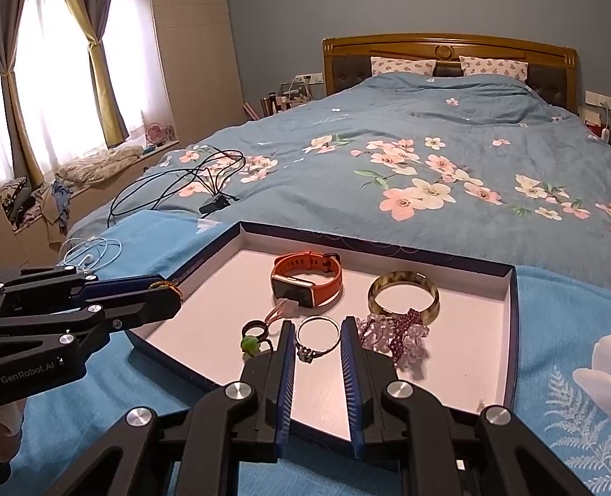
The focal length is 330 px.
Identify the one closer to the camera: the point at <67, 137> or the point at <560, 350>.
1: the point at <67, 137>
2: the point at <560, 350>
2
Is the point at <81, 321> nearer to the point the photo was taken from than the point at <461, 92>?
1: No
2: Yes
2
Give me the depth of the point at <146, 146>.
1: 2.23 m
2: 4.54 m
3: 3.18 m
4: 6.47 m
1
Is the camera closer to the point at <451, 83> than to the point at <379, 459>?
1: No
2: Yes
1
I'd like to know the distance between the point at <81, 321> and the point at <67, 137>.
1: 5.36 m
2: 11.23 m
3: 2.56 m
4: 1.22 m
3
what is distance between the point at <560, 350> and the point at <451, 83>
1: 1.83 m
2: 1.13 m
1
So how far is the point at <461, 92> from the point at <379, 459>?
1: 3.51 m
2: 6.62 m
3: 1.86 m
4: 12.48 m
3
